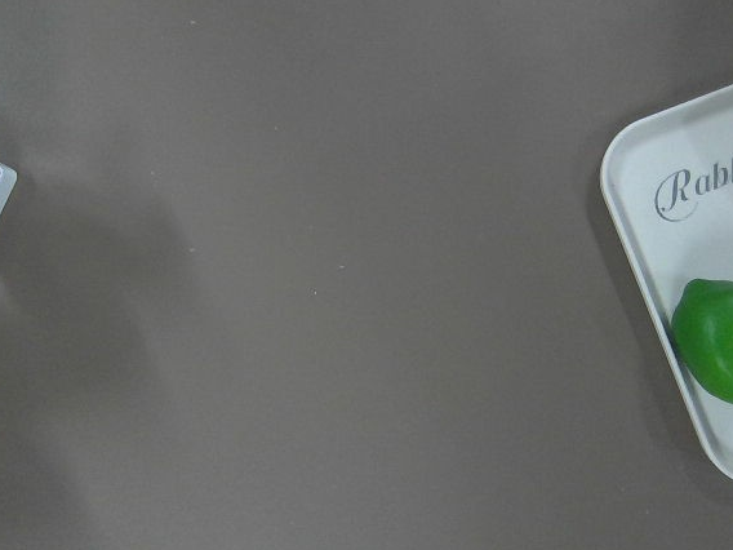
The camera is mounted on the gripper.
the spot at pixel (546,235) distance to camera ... 35.1 cm
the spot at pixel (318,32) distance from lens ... 35.7 cm
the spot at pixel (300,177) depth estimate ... 35.8 cm
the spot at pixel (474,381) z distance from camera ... 35.3 cm
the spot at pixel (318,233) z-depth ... 35.7 cm
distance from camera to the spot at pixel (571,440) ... 35.0 cm
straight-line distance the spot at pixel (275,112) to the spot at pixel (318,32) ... 5.4 cm
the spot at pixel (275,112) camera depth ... 35.8 cm
